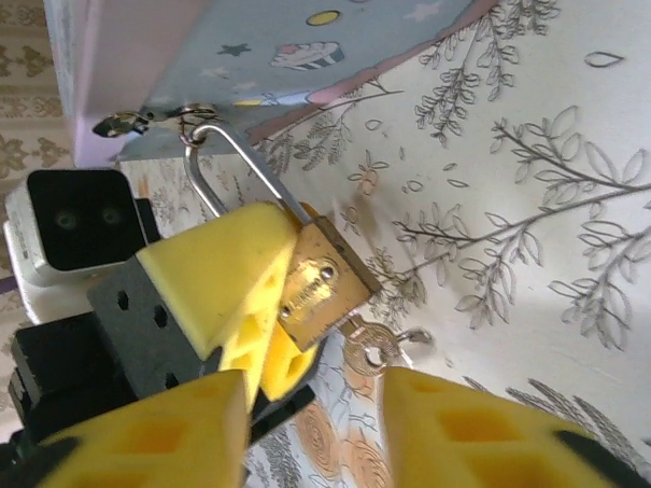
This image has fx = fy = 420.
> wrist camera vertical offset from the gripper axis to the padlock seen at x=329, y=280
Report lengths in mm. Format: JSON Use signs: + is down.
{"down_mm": -15}
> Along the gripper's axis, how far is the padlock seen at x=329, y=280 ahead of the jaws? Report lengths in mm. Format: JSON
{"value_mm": 22}
